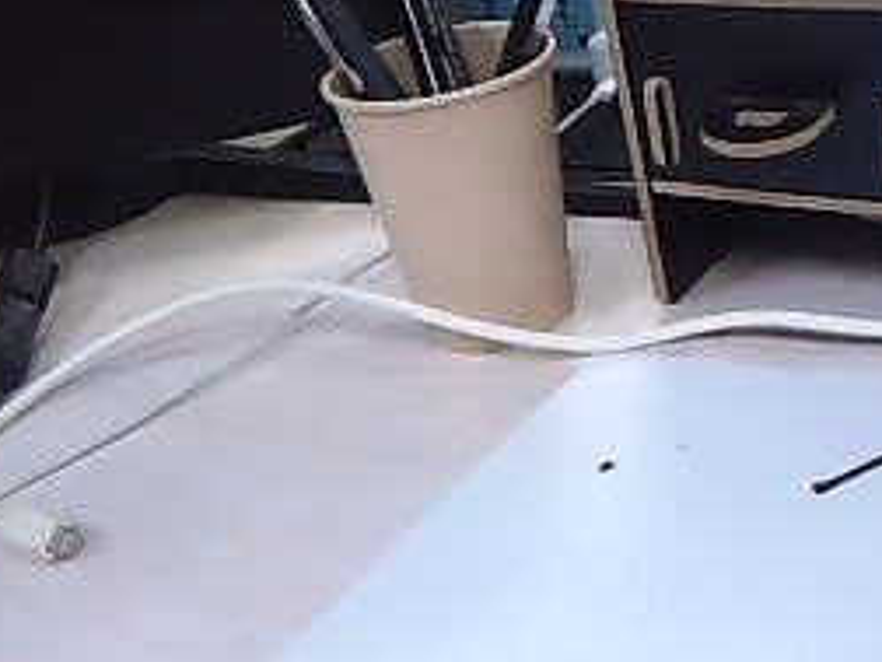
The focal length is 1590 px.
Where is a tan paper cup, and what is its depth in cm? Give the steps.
Pixel: (463, 166)
Endpoints: (370, 188), (558, 171)
Size in pixels = sqrt((558 - 370)^2 + (188 - 171)^2) = 189 px
Real size: about 6.0 cm
Depth = focal length * real size / size in pixels = 1590 * 6.0 / 189 = 50.5 cm
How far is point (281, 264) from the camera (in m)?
0.622
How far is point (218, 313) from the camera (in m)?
0.590
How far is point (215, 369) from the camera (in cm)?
54.9
